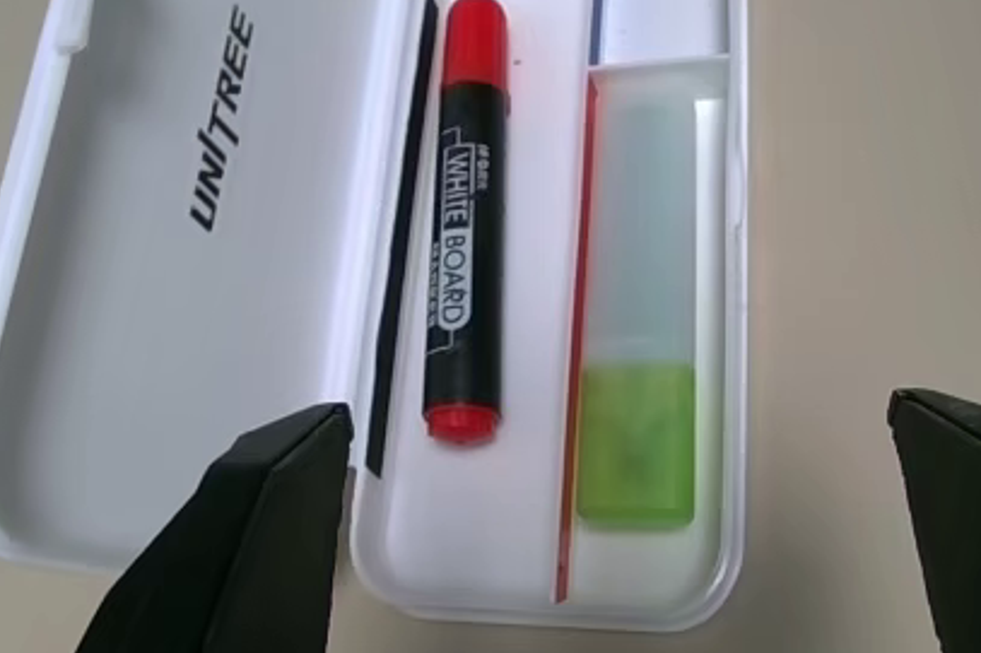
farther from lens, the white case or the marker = marker
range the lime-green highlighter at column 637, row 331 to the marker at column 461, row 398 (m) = 0.04
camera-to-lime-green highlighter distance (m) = 0.22
